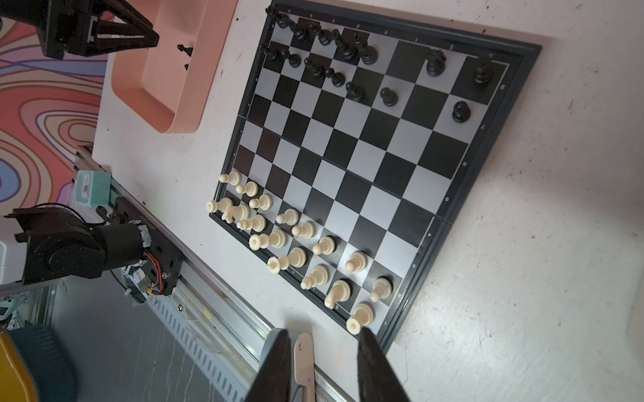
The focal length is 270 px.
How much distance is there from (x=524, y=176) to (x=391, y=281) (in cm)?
12.5

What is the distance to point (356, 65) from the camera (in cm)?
23.7

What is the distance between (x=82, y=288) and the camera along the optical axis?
1.890ft

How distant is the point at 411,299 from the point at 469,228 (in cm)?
7.1

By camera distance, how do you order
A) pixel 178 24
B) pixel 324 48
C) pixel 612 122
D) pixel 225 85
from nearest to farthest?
pixel 612 122
pixel 324 48
pixel 225 85
pixel 178 24

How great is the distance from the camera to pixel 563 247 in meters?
0.189

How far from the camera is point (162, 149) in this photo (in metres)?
0.422

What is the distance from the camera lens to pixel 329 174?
0.833ft

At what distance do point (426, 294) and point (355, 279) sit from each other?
0.202ft

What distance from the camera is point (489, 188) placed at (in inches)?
8.20

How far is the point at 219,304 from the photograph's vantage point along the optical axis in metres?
0.365

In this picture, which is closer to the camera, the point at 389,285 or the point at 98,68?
the point at 389,285

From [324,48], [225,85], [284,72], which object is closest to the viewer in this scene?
[324,48]

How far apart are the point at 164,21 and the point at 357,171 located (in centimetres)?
40.0

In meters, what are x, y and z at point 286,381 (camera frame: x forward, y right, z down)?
(0.077, -0.010, 0.048)

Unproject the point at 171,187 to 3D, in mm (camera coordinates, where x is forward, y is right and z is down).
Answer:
(415, -234, -20)

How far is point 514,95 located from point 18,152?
78.6 centimetres

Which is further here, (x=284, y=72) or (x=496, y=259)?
(x=284, y=72)

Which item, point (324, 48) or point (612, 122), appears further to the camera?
point (324, 48)

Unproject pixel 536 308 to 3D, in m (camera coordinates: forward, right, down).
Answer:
(0.198, 0.156, 0.073)

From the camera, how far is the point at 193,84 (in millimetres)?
336

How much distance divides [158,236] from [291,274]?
0.860ft

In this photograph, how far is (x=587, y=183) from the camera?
18.1cm
